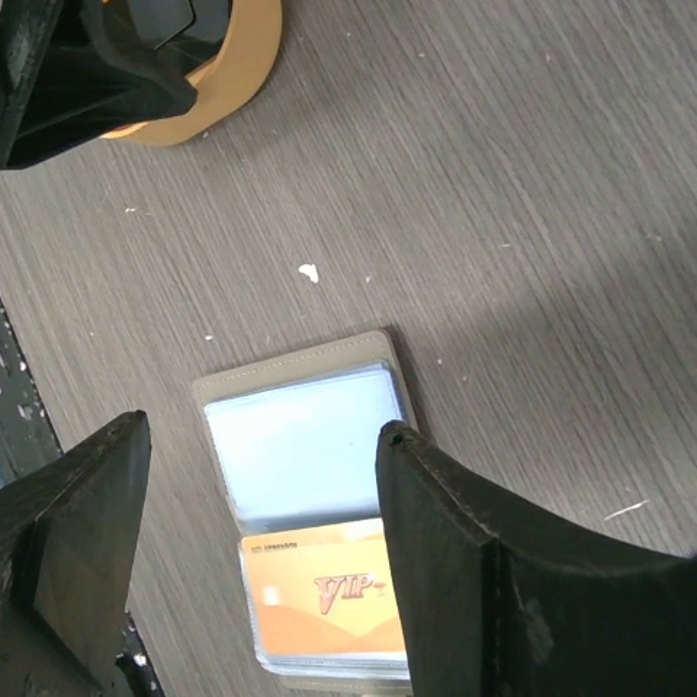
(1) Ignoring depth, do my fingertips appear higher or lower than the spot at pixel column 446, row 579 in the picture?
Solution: higher
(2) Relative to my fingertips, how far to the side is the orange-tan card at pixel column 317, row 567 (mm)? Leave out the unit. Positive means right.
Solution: 22
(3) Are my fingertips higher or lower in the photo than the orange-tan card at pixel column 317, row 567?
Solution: higher
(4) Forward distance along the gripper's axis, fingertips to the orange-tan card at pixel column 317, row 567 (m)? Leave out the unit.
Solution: 0.02
